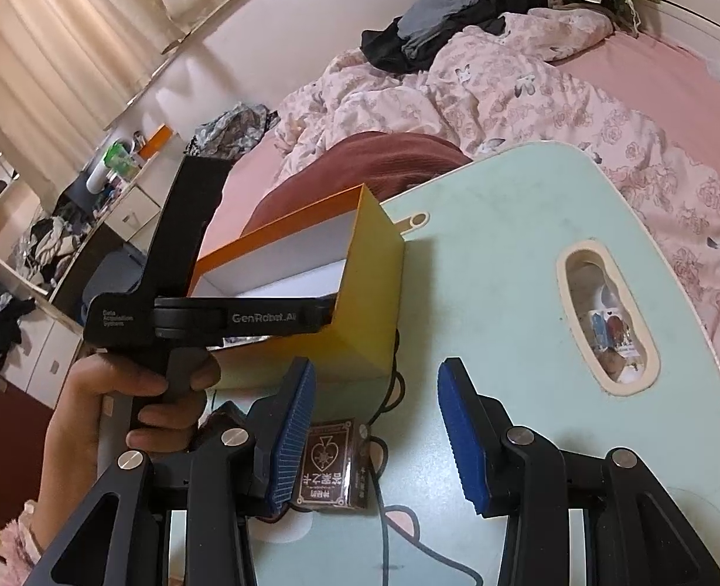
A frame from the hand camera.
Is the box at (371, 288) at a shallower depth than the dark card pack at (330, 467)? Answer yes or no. no
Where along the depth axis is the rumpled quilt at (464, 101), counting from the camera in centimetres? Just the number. 60.6
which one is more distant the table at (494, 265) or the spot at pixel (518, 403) table at (494, 265)
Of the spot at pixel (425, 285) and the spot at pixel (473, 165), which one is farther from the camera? spot at pixel (473, 165)
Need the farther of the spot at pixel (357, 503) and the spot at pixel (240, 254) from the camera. spot at pixel (240, 254)
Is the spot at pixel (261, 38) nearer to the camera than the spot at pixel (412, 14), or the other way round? spot at pixel (412, 14)
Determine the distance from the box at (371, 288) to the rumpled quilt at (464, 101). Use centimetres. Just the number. 55.5
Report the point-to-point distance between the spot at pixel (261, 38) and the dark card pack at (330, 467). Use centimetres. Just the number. 150.2
